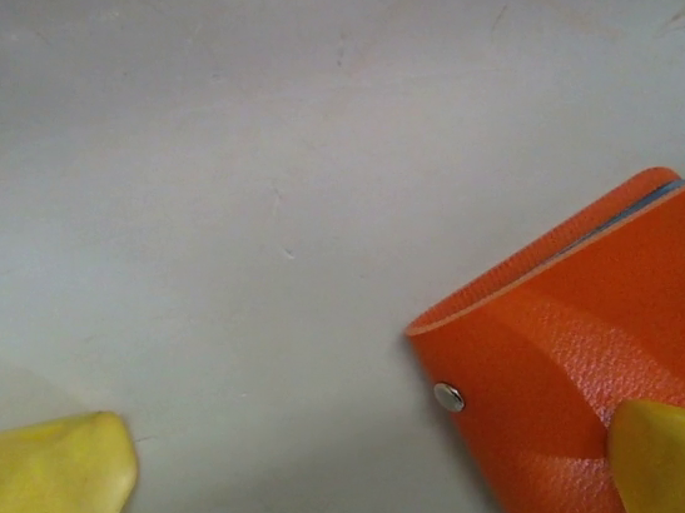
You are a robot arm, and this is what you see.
Prompt: Tell me the distance from the viewpoint to the surface at column 187, row 476. Answer in inches.
Response: 3.7 inches

Prompt: How far is the surface at column 653, row 69 from where the picture was taken? Answer in inches.
Response: 4.1 inches

Prompt: what depth is the surface at column 160, row 125 at
Answer in inches.
Response: 3.6 inches

Prompt: Compute the depth of the surface at column 655, row 295 in camera coordinates. Answer in inches.
Response: 3.6 inches

Prompt: How distant is the surface at column 187, row 476 from the surface at column 221, row 444? Answer in inches.
Response: 0.3 inches

